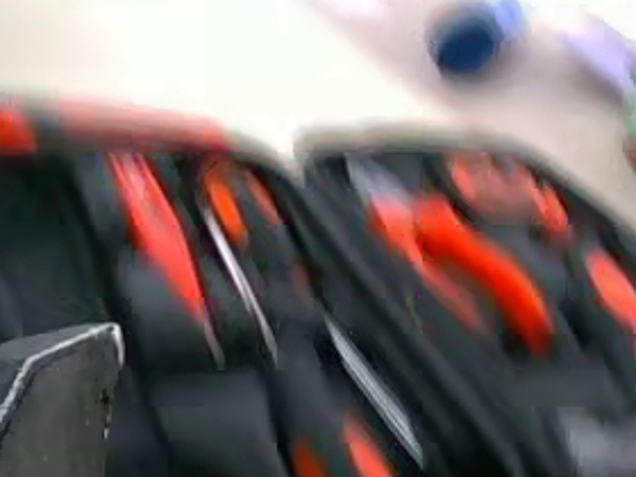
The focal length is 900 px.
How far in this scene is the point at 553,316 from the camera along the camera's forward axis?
1.102 feet

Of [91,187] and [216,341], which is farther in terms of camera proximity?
[91,187]

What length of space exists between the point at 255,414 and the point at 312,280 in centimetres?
8.4

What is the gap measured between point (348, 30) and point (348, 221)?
1.242 feet

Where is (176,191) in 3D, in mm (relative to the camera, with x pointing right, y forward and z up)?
(-58, 375, 19)

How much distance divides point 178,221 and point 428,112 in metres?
0.277

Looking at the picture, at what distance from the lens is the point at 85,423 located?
9.2 centimetres

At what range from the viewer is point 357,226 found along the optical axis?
1.195ft

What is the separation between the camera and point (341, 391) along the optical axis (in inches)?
11.05

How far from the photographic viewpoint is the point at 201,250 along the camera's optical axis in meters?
0.339

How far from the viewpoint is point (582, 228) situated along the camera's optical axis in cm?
40.6

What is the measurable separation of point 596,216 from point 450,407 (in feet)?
0.588

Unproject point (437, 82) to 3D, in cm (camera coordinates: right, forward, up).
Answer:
(8.5, 64.4, 10.9)

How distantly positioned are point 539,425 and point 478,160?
0.200 metres

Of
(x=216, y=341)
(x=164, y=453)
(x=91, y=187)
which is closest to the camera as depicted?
(x=164, y=453)

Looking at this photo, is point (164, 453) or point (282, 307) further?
point (282, 307)

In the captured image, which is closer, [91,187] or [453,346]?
[453,346]

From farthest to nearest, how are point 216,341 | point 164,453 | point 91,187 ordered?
point 91,187 > point 216,341 > point 164,453

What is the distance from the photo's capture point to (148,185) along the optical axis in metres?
0.366

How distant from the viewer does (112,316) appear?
0.305 metres

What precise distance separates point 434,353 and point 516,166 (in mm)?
178

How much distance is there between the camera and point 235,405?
0.260 m

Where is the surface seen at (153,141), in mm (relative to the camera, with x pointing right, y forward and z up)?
(-72, 407, 42)
